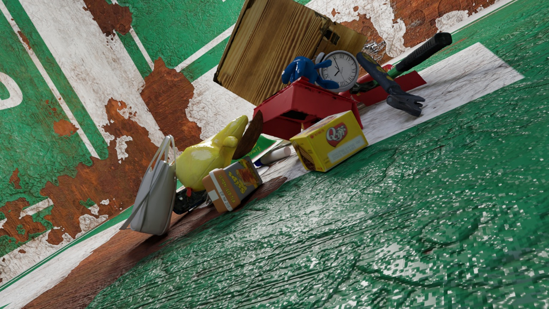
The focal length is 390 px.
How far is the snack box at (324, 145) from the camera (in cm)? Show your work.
Edge pixels: (299, 160), (359, 125)
True size: about 11.0 cm
Size in pixels = sqrt((359 - 299)^2 + (160 - 125)^2) = 69 px
Distance from the camera = focal length * true size / size in pixels = 390 * 11.0 / 69 = 62.2 cm
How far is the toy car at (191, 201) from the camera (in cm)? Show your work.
Edge pixels: (173, 210), (206, 192)
True size: about 9.3 cm
Size in pixels = sqrt((206 - 173)^2 + (210 - 192)^2) = 38 px
Distance from the camera = focal length * true size / size in pixels = 390 * 9.3 / 38 = 95.4 cm
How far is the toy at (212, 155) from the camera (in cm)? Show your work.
Edge pixels: (179, 181), (247, 117)
True size: about 19.4 cm
Size in pixels = sqrt((247 - 179)^2 + (181 - 117)^2) = 93 px
Distance from the camera = focal length * true size / size in pixels = 390 * 19.4 / 93 = 81.4 cm
